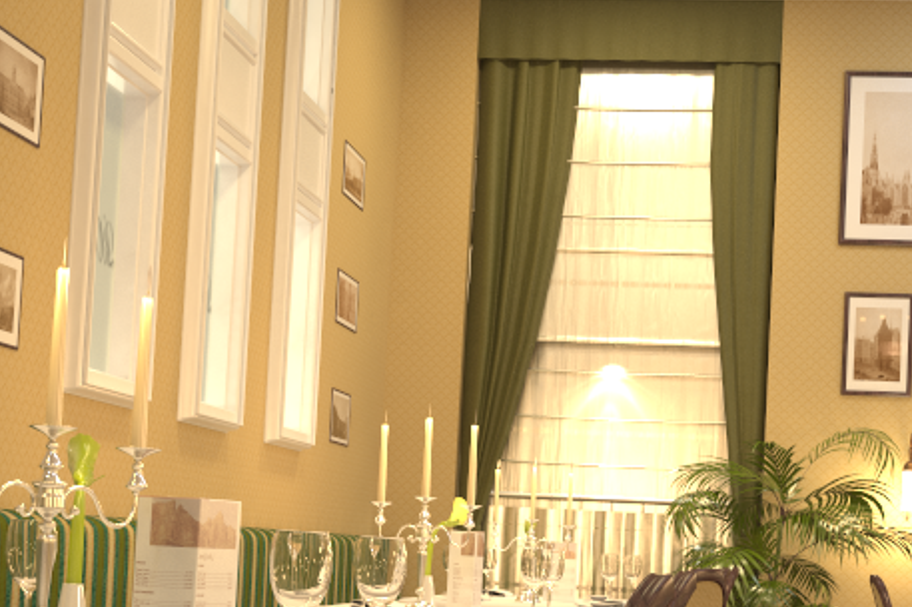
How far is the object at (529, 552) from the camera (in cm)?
815.3
